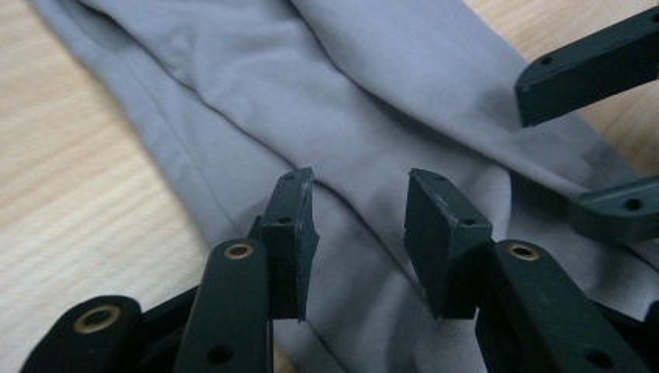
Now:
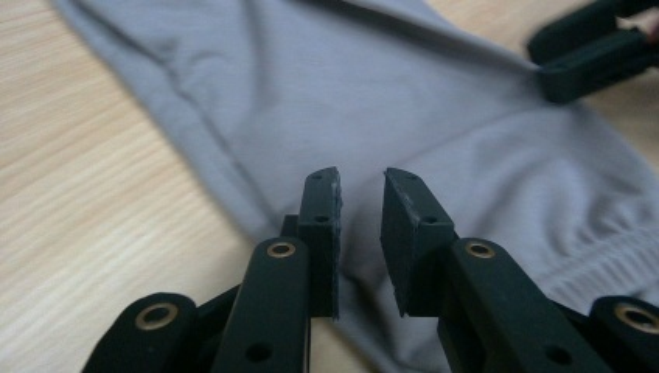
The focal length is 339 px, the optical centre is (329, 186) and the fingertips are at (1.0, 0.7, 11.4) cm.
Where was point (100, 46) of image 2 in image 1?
[84, 54]
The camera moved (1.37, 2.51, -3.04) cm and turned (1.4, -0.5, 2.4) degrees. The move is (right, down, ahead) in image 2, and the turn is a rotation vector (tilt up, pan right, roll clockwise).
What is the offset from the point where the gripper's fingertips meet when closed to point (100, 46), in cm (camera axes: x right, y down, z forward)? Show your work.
Same point in image 1: (84, 54)
Lens distortion: small
Corrected for the turn = (84, 54) rotated by (-1.4, 0.5, -2.4) degrees = (86, 74)
Parallax in y = 74 − 46 = 28 px
Pixels from centre = 74 − 186 = -112 px
Depth = (focal length × move down − pixels from centre × move ahead) ÷ parallax = (339 × 2.51 − (-112) × (-3.04)) ÷ 28 = (850.89 − 340.48) ÷ 28 = 510.41 ÷ 28 = 18.2 cm
Right of the camera ≈ -12.5 cm
Down from the camera ≈ -7.6 cm
Offset = (right, down, depth) − fingertips = (-12.5, -7.6, 18.2) − (1.0, 0.7, 11.4) = (-13.5, -8.3, 6.8) cm
Between the fingers? no
